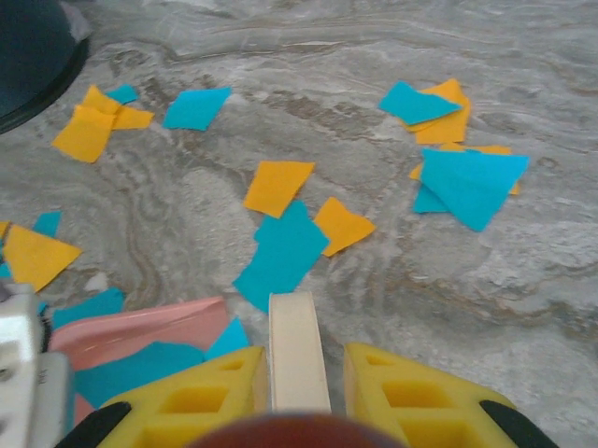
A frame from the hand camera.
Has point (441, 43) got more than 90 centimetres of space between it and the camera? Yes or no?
no

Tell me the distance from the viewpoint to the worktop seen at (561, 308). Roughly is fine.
24 centimetres

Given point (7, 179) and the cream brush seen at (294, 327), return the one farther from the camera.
point (7, 179)

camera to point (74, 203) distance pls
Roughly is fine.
34 centimetres

